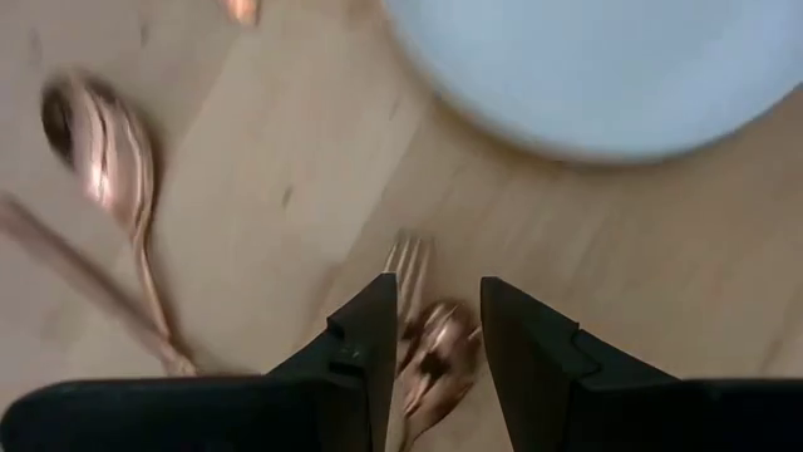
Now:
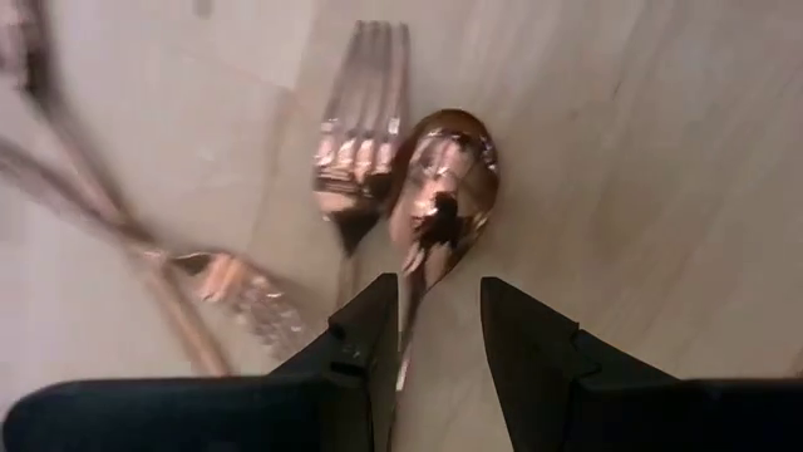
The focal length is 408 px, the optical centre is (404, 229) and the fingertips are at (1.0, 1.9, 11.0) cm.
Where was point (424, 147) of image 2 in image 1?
[435, 315]
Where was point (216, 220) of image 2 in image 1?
[250, 348]
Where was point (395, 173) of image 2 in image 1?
[418, 327]
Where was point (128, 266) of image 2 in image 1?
[160, 374]
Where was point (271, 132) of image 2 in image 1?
[316, 290]
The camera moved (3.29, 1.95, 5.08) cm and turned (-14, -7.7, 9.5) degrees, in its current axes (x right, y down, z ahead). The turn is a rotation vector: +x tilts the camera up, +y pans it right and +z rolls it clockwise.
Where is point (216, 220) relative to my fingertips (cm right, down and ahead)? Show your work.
Match in image 1: (250, 348)
Lens distortion: small
Without the rotation = (250, 348) rotated by (14, 7.7, -9.5) degrees = (327, 260)
Parallax in x = 327 - 216 = 111 px
Pixels from centre = 327 - 404 = -77 px
Depth = (focal length * move right - pixels from centre * move ahead) / parallax = (408 * 3.29 - (-77) * 5.08) / 111 = (1342.32 - (-391.16)) / 111 = 1733.48 / 111 = 15.6 cm
Right of the camera = (x - centre x) * depth / focal length = (216 - 404) * 15.6 / 408 = -7.2 cm
Down from the camera = (y - centre y) * depth / focal length = (220 - 229) * 15.6 / 408 = -0.3 cm
From the fingertips = (right, down, depth) - fingertips = (-7.2, -0.3, 15.6) - (1.0, 1.9, 11.0) = (-8.2, -2.2, 4.6) cm
If I closed now, would that point be between the fingertips? no
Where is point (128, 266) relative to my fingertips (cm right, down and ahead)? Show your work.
Match in image 1: (160, 374)
Lens distortion: small
Without the rotation = (160, 374) rotated by (14, 7.7, -9.5) degrees = (257, 293)
Parallax in x = 257 - 128 = 129 px
Pixels from centre = 257 - 404 = -147 px
Depth = (focal length * move right - pixels from centre * move ahead) / parallax = (408 * 3.29 - (-147) * 5.08) / 129 = (1342.32 - (-746.76)) / 129 = 2089.08 / 129 = 16.2 cm
Right of the camera = (x - centre x) * depth / focal length = (128 - 404) * 16.2 / 408 = -11.0 cm
Down from the camera = (y - centre y) * depth / focal length = (266 - 229) * 16.2 / 408 = 1.5 cm
From the fingertips = (right, down, depth) - fingertips = (-11.0, 1.5, 16.2) - (1.0, 1.9, 11.0) = (-12.0, -0.4, 5.2) cm
If I closed now, would that point be between the fingertips? no
